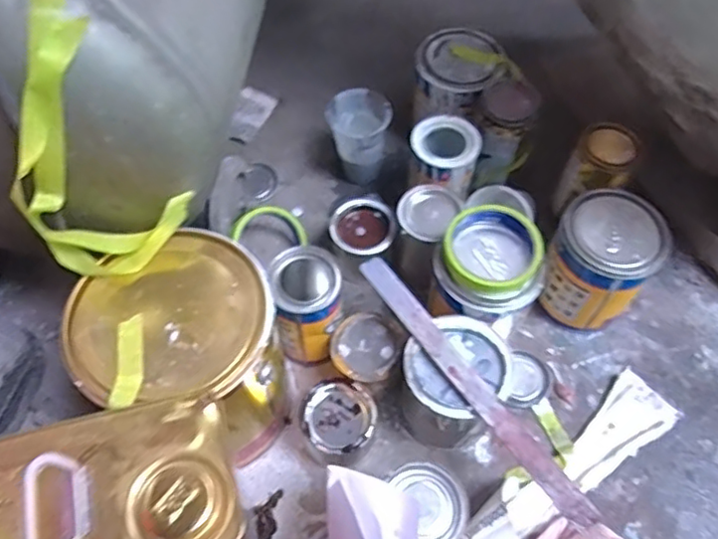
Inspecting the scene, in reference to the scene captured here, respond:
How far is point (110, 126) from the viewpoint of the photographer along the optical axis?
1.362ft

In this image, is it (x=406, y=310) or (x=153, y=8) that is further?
(x=406, y=310)

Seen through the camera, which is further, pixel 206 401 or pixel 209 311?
pixel 209 311

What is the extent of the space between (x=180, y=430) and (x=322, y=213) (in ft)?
1.477

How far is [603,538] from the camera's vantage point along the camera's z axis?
54.8 cm

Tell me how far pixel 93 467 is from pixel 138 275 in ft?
0.567

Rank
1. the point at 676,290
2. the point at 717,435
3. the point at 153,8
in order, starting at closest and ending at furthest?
the point at 153,8 < the point at 717,435 < the point at 676,290

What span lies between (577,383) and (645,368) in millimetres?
85

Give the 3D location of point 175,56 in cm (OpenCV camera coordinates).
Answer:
(-12.8, -14.9, 43.1)

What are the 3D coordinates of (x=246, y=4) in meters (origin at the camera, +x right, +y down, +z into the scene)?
(-0.096, -0.226, 0.526)

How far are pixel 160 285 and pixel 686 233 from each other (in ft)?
2.178

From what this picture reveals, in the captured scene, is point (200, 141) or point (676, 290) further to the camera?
point (676, 290)

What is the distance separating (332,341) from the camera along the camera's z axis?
0.631 metres

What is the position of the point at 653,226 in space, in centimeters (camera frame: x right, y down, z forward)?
(29.6, -4.3, 61.8)

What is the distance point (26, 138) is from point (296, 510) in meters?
0.418

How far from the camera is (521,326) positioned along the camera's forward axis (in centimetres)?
71.0

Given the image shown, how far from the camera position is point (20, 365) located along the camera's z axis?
0.607 m

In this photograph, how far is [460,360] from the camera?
0.572 m

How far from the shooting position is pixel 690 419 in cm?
66.2

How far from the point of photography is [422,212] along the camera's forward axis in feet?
2.213

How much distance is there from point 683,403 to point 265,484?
18.03 inches

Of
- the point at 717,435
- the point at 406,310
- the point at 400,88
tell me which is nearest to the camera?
the point at 406,310

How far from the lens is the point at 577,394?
672 mm
